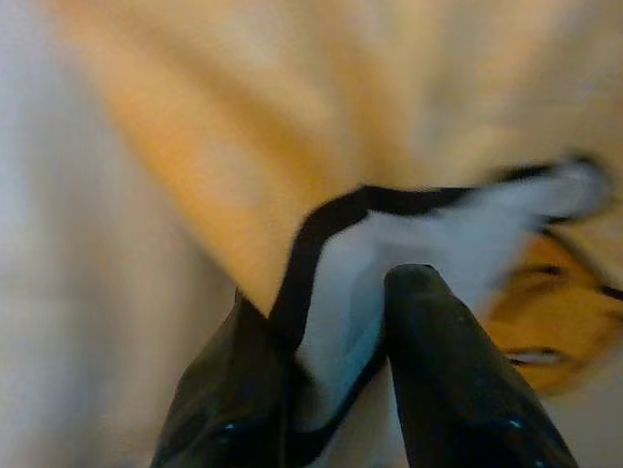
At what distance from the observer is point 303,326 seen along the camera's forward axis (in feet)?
0.215

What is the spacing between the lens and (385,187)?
3.54 inches

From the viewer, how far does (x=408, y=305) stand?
0.076 m

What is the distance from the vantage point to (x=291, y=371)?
0.065 m

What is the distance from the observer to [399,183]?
9.0 centimetres

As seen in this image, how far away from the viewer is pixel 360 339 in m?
0.075

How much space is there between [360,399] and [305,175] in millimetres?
44

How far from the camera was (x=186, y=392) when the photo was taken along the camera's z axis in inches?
2.44

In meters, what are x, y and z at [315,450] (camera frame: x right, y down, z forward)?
(0.001, 0.037, 0.073)

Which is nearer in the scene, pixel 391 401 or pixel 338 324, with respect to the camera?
pixel 338 324

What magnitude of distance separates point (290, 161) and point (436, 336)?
1.40 inches

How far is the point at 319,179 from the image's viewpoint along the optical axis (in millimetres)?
66

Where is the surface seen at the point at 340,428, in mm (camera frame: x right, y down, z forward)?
(6, 38, 84)

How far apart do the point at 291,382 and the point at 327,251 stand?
0.020 m

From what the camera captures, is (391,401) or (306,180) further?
(391,401)

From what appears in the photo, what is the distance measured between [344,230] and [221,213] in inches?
0.72

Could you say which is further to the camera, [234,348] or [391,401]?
[391,401]

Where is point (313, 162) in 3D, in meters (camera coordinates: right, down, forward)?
(0.000, -0.011, 0.067)

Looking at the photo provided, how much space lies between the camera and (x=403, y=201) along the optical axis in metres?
0.089

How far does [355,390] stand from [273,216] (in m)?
0.036
